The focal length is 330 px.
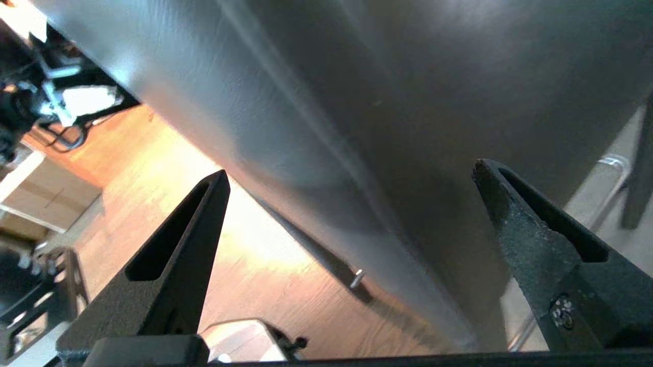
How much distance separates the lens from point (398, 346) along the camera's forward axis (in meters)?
0.699

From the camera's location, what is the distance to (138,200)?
1.840m

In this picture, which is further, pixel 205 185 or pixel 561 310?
pixel 205 185

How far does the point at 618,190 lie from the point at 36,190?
2.756 m

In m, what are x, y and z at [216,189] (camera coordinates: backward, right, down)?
(-0.105, -0.035, 0.001)

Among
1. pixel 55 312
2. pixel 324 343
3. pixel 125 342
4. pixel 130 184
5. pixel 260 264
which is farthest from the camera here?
pixel 130 184

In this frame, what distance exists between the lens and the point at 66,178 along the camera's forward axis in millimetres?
2126

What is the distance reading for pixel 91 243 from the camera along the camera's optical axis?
1824mm

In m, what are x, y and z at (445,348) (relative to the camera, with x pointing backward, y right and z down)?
(-0.669, 0.239, 0.334)

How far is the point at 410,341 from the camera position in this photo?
695 mm

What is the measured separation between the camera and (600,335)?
0.063 metres

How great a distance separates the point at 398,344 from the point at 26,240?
2.425 m

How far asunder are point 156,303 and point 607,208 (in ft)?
2.823

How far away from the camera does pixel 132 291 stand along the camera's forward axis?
0.223 ft

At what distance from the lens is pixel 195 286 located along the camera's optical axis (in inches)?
3.30

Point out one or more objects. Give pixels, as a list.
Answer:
- backrest (408, 102)

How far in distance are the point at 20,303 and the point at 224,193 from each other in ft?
2.194

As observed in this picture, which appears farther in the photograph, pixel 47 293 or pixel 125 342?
pixel 47 293
